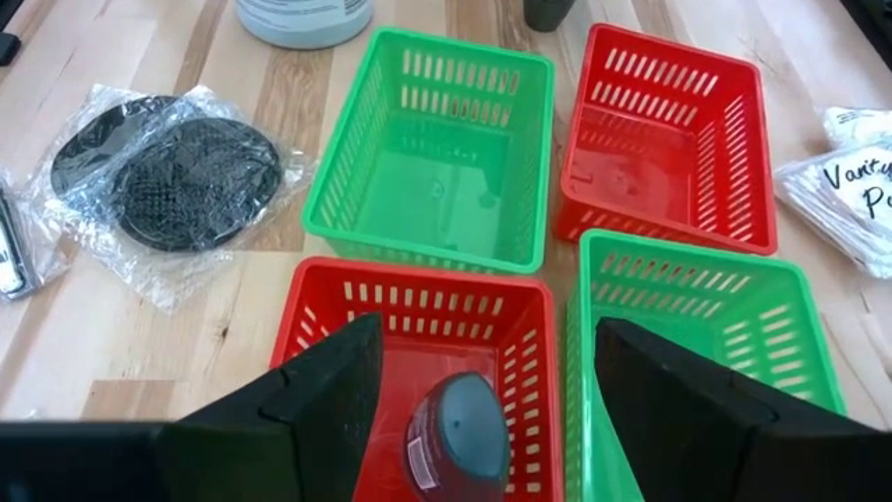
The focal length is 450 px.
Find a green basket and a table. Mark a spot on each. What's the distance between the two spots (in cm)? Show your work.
Green basket: pixel (417, 84), depth ≈ 30.2 cm
Table: pixel (265, 301), depth ≈ 24.6 cm
Difference in the image plane ≈ 16.0 cm
Depth difference = 30.2 - 24.6 = 5.6 cm
Distance = √(difference in the image plane² + depth difference²) = √(16.0² + 5.6²) = 17.0 cm
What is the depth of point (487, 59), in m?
0.282
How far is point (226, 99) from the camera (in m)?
0.313
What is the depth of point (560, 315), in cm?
26.0
